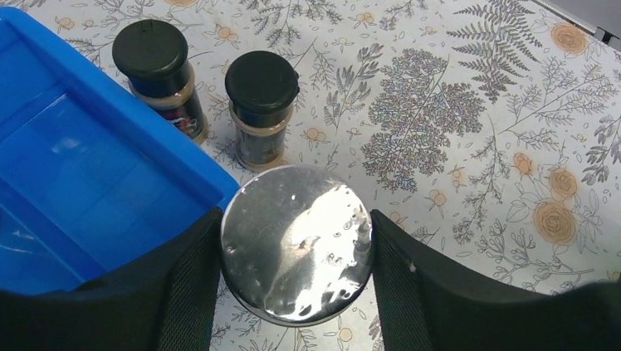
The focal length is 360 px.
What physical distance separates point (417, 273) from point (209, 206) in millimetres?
203

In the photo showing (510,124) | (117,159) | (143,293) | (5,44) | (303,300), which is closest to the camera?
(143,293)

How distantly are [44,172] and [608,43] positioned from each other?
596 millimetres

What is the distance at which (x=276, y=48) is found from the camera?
33.4cm

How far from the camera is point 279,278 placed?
0.115 meters

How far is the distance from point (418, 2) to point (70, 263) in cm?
38.7

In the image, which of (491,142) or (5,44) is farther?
(491,142)

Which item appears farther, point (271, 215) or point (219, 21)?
point (219, 21)

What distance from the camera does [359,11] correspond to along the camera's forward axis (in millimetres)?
363

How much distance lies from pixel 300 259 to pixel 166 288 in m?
0.051

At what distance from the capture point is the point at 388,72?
0.342 meters

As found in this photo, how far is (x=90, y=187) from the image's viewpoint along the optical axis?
0.265 meters

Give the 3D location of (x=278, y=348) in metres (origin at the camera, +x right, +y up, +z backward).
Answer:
(-0.022, -0.120, -0.249)

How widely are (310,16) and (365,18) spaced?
0.057m

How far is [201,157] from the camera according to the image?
199 mm

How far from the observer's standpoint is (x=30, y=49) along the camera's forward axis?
0.775 ft

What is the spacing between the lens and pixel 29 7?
1.030ft

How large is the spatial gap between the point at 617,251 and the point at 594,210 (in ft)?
0.122

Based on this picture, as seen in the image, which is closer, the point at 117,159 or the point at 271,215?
the point at 271,215

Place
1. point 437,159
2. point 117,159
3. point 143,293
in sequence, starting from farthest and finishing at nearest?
1. point 437,159
2. point 117,159
3. point 143,293

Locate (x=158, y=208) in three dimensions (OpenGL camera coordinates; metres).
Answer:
(-0.114, -0.025, -0.267)

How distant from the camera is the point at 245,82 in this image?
19.6 cm

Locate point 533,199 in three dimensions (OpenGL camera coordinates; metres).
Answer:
(0.196, -0.021, -0.316)
